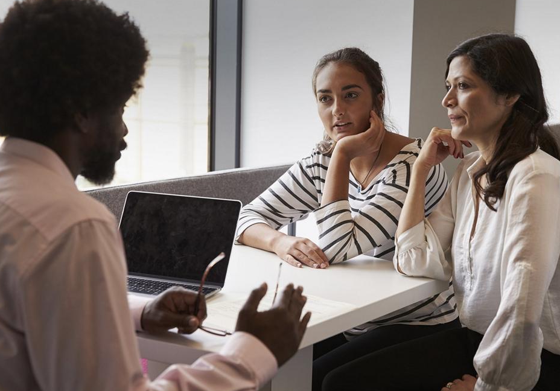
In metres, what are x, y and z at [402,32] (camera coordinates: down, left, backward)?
(-0.69, -0.51, -2.85)

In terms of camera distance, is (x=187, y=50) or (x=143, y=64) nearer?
(x=143, y=64)

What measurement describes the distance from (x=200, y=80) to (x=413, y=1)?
274 cm

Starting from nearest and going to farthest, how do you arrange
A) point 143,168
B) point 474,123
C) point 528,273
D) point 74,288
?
point 74,288 < point 528,273 < point 474,123 < point 143,168

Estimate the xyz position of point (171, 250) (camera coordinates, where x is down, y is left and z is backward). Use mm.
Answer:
(112, 223, -1383)

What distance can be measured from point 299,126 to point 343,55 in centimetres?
160

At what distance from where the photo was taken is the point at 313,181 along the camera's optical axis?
1.84 m

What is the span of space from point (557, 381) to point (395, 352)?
1.03ft

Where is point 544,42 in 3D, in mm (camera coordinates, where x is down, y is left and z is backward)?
(-953, -1645, -4216)

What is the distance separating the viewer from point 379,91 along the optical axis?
6.13ft

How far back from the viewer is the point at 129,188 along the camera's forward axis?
5.78ft

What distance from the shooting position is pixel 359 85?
182cm

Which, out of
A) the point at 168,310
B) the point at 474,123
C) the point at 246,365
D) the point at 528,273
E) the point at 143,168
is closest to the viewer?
the point at 246,365

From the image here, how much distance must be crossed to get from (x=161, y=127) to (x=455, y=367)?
3.98 metres

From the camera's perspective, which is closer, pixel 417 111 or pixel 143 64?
pixel 143 64

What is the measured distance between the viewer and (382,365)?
1.40 meters

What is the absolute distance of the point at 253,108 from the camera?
364 centimetres

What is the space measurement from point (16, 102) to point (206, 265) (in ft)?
2.29

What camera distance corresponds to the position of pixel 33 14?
71 centimetres

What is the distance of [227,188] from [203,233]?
71 cm

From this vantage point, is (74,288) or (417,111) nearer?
(74,288)

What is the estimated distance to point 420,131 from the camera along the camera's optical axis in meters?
2.92

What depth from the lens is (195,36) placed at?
5214mm
